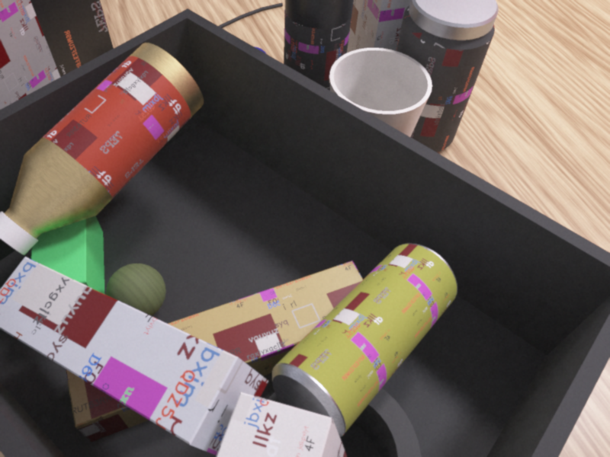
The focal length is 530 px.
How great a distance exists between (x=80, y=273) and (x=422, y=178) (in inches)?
9.82

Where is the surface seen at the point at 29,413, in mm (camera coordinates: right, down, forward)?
(-189, 127, 365)

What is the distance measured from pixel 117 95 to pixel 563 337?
1.180 feet

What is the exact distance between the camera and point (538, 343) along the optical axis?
40.6 cm

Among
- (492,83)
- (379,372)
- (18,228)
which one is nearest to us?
(379,372)

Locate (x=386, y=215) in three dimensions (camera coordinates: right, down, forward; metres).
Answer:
(0.067, -0.010, 0.433)

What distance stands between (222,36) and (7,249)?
9.72 inches

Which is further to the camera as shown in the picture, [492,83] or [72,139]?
[492,83]

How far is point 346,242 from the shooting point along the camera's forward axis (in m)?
0.462

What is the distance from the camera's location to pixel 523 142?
0.552 meters

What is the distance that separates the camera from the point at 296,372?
11.22 inches

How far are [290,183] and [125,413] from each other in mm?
248

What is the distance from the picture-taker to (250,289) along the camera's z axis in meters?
0.431

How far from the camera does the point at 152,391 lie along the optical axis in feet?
0.834

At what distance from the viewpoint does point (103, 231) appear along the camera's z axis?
45.7cm

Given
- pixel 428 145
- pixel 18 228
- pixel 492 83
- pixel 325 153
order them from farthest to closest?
pixel 492 83
pixel 428 145
pixel 325 153
pixel 18 228

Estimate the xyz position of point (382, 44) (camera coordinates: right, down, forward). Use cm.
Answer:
(7.3, -17.4, 50.2)

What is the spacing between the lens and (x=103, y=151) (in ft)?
1.182

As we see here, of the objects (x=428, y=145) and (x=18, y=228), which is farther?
(x=428, y=145)

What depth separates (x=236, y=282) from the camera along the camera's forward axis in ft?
1.423

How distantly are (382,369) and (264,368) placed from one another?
0.106m

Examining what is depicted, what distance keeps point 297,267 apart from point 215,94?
7.12 inches
